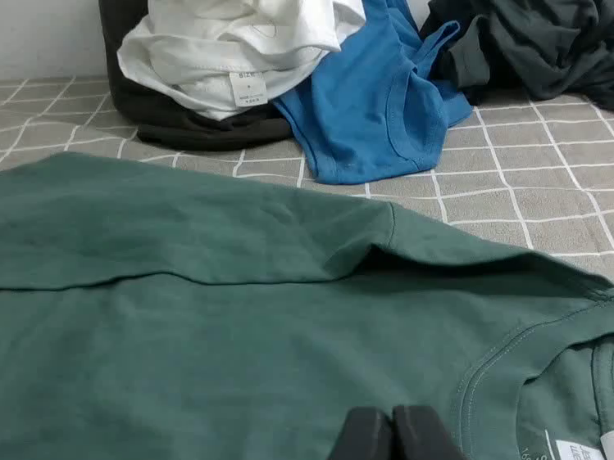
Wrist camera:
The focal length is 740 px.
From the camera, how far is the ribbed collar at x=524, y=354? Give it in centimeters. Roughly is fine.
approximately 35 cm
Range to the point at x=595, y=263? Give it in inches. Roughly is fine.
approximately 16 in
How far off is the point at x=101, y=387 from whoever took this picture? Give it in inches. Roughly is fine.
approximately 14 in
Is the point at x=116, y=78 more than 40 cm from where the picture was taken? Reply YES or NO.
YES
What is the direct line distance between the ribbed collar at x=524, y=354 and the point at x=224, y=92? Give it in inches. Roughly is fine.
approximately 13 in
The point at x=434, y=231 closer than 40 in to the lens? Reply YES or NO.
YES
